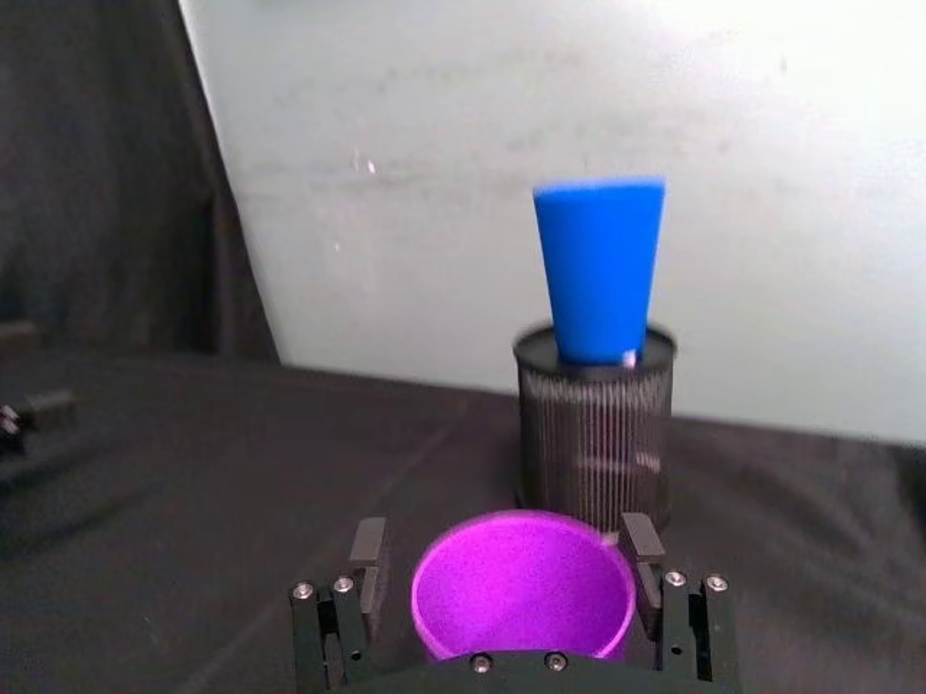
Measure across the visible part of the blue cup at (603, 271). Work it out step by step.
Physical size: about 5.0 cm
Edges: (546, 271), (653, 271)
Apparent size = 653 - 546 = 107 px
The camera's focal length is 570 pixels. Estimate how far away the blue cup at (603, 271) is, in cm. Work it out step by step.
Depth = focal length * physical size / apparent size = 570 * 5.0 / 107 = 26.6 cm
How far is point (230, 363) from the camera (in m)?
0.60
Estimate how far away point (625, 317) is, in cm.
27.0
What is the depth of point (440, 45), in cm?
68.2
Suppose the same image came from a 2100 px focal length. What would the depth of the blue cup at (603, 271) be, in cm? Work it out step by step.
Depth = focal length * physical size / apparent size = 2100 * 5.0 / 107 = 98.1 cm
